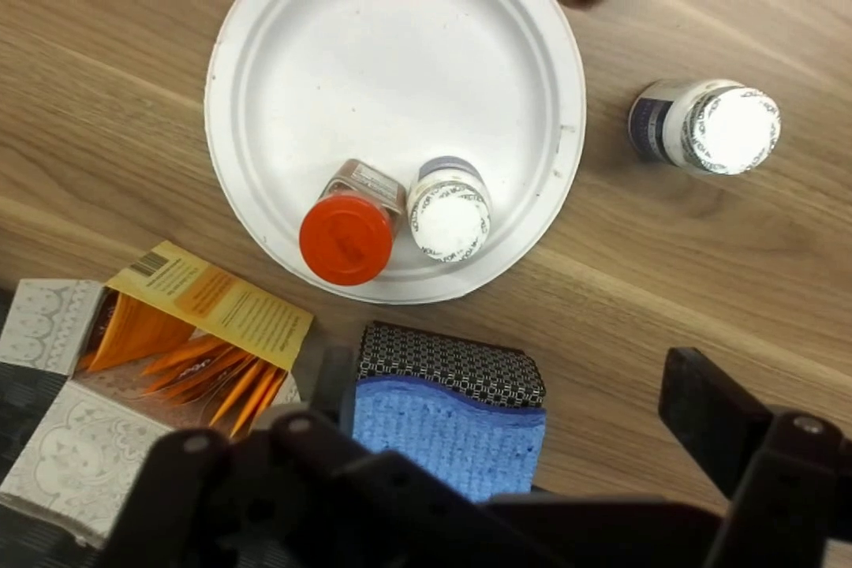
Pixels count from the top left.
farther from camera (the white pill bottle at (704, 123) vs the blue sponge): the blue sponge
the white pill bottle at (704, 123) width (real): 45 mm
the white pill bottle at (704, 123) len: 81 mm
depth to the white plate: 345 mm
